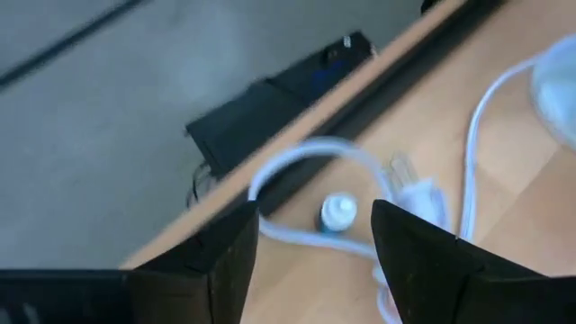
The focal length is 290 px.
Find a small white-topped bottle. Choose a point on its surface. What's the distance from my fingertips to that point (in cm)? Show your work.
Where the fingertips would meet: pixel (317, 216), depth ≈ 11.0 cm
Small white-topped bottle: pixel (337, 213), depth ≈ 15.2 cm
Forward = object depth - fingertip depth = 15.2 - 11.0 = 4.2 cm
Right of the fingertips ≈ 1.4 cm
Down from the fingertips ≈ 0.6 cm
Total distance = √(forward² + right² + down²) = √(4.2² + 1.4² + 0.6²) = 4.5 cm
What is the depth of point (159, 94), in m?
1.21
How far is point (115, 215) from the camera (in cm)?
103.6
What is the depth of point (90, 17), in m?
1.35
